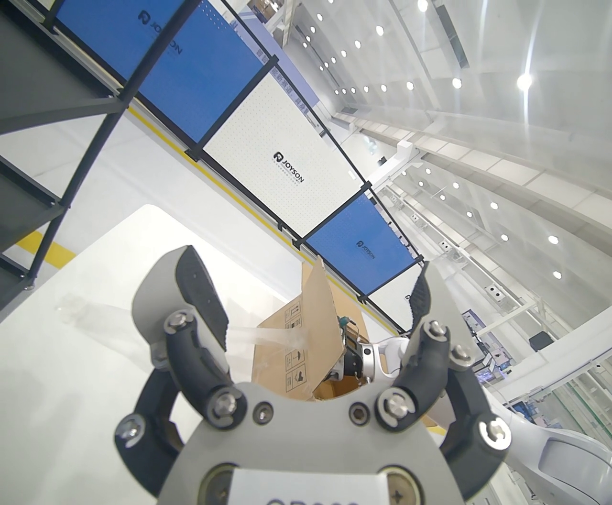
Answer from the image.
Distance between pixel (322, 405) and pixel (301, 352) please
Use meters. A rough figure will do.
Best guess: 0.4 m.
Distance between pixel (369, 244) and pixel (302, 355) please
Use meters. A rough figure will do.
Best guess: 2.7 m.
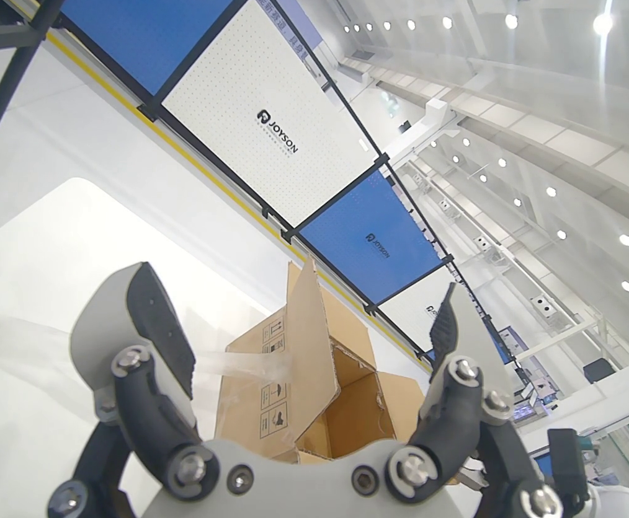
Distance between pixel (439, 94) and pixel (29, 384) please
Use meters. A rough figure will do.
Best guess: 7.8 m.
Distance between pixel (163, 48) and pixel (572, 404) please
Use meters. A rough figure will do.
Best guess: 7.4 m.
